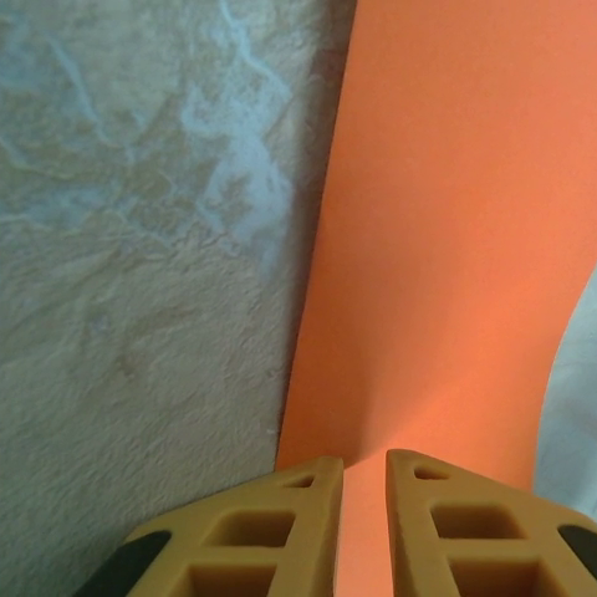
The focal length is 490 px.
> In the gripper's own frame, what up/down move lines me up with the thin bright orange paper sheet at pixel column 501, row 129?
up 61mm
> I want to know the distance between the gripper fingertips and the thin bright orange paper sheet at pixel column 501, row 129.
approx. 68mm
